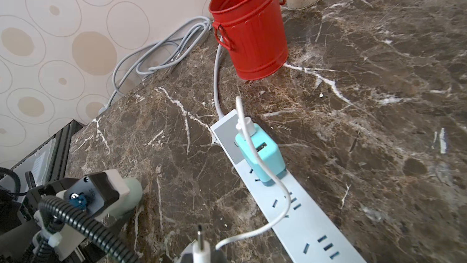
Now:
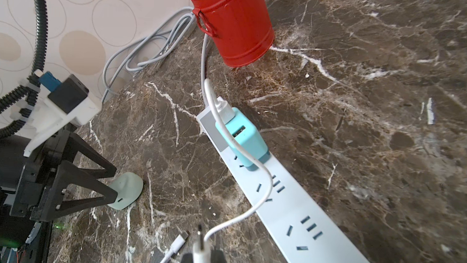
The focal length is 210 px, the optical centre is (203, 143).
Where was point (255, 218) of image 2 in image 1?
[268, 233]
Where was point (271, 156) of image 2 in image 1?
[288, 173]
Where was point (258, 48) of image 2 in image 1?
[273, 64]
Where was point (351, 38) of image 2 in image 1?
[365, 63]
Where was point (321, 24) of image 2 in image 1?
[335, 46]
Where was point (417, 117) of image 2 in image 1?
[430, 146]
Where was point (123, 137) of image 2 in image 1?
[131, 140]
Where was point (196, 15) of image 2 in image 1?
[215, 28]
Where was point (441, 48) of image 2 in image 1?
[453, 80]
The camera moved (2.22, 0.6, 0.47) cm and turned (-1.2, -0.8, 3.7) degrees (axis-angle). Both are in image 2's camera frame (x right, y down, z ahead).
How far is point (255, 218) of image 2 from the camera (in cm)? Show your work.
Same point in image 1: (268, 233)
Lens distortion: small, but non-square pixels can throw off triangulation
Depth ≈ 21.2 cm
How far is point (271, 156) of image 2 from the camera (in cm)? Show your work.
Same point in image 1: (288, 173)
Lens distortion: small
With the camera's turn undone = (288, 173) rotated by (1.2, 0.8, -3.7) degrees = (293, 163)
Shift in x = 293 − 271 = 22 px
Pixels from centre = 293 − 203 = 90 px
Depth = (focal length × move right − pixels from centre × move ahead) ÷ shift = (210 × 2.22 − 90 × 0.47) ÷ 22 = (466.2 − 42.3) ÷ 22 = 423.9 ÷ 22 = 19.3 cm
